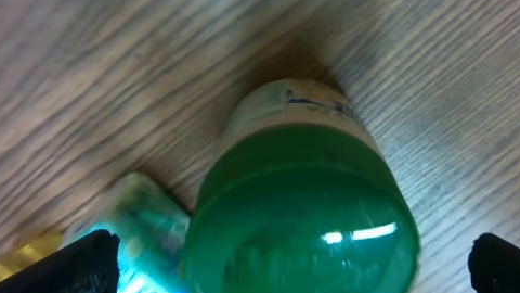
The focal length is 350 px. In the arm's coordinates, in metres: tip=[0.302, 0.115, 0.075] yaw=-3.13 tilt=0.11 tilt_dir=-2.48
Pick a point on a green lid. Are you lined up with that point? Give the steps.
Green lid: at (302, 241)
Spot straight below the gripper: (302, 250)
Gap right in the image ≈ 0.000 m
Gap up in the image ≈ 0.003 m
Image right, in the arm's axes = (cos(yaw), sin(yaw)) = (cos(-3.13), sin(-3.13)) = (-1.000, -0.012)
Image up, in the arm's axes = (-sin(yaw), cos(yaw)) = (0.012, -1.000)
Move = gap right × image right + gap up × image up = 0.000 × (-1.000, -0.012) + 0.003 × (0.012, -1.000) = (0.000, -0.003) m
New position = tip + move = (0.302, 0.115) + (0.000, -0.003) = (0.302, 0.112) m
Length of the move = √(0.000² + (-0.003)²) = 0.003 m
Lined up (within 0.02 m)? 0.003 < 0.02, so yes
